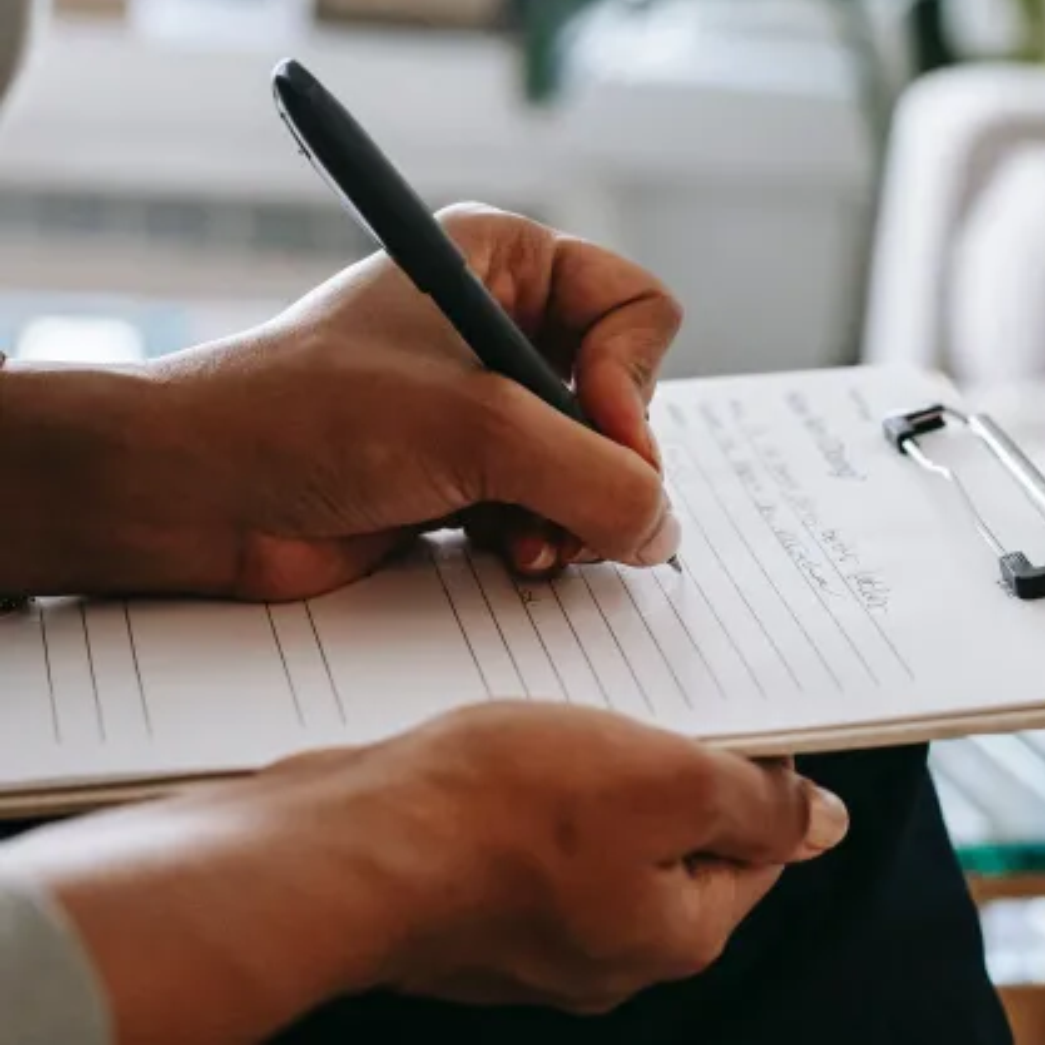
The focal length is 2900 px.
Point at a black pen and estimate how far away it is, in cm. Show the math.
Position in the image: (412, 236)
Edge pixels: (276, 66), (677, 567)
Span in the image = √((677 - 276)² + (567 - 66)²) = 642 px
Real span ≈ 13.2 cm
Depth = focal length · real span / span in the image = 2900 · 13.2 / 642 = 59.6 cm
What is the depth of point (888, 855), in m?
0.632
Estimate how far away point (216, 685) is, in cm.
59.3
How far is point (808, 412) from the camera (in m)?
0.735
